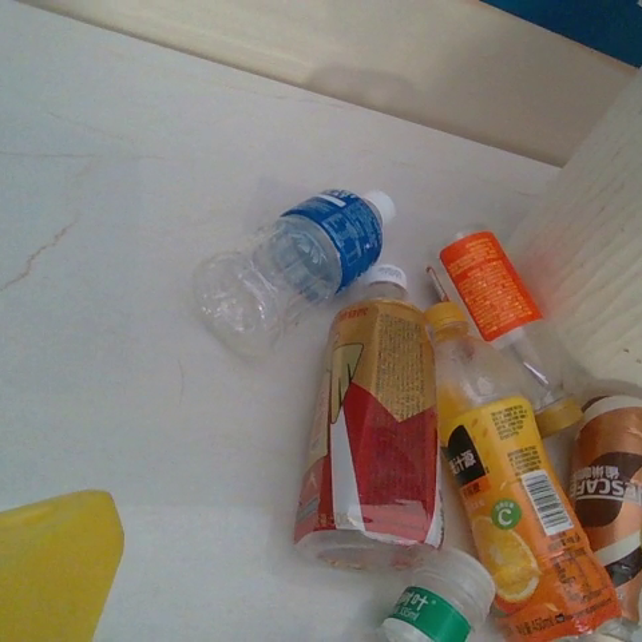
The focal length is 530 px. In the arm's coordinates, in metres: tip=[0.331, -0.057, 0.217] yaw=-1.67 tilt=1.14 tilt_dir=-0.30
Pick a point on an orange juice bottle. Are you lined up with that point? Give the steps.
Orange juice bottle: at (554, 587)
Spot straight below the gripper: (211, 636)
Error right in the picture ≈ 0.157 m
Error up in the picture ≈ 0.022 m
Picture right, in the arm's axes = (cos(yaw), sin(yaw)) = (cos(-1.67), sin(-1.67)) = (-0.099, -0.995)
Picture up, in the arm's axes = (-sin(yaw), cos(yaw)) = (0.995, -0.099)
Move = error right × picture right + error up × picture up = 0.157 × (-0.099, -0.995) + 0.022 × (0.995, -0.099) = (0.006, -0.158) m
New position = tip + move = (0.331, -0.057) + (0.006, -0.158) = (0.337, -0.215) m
Distance to move = √(0.006² + (-0.158)²) = 0.158 m
Lined up (within 0.02 m)? 0.158 ≥ 0.02, so no
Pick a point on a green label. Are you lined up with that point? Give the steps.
Green label: at (420, 607)
Spot straight below the gripper: (211, 636)
Error right in the picture ≈ 0.089 m
Error up in the picture ≈ 0.012 m
Picture right, in the arm's axes = (cos(yaw), sin(yaw)) = (cos(-1.67), sin(-1.67)) = (-0.099, -0.995)
Picture up, in the arm's axes = (-sin(yaw), cos(yaw)) = (0.995, -0.099)
Move = error right × picture right + error up × picture up = 0.089 × (-0.099, -0.995) + 0.012 × (0.995, -0.099) = (0.003, -0.090) m
New position = tip + move = (0.331, -0.057) + (0.003, -0.090) = (0.334, -0.147) m
Distance to move = √(0.003² + (-0.090)²) = 0.090 m
Lined up (within 0.02 m)? 0.090 ≥ 0.02, so no
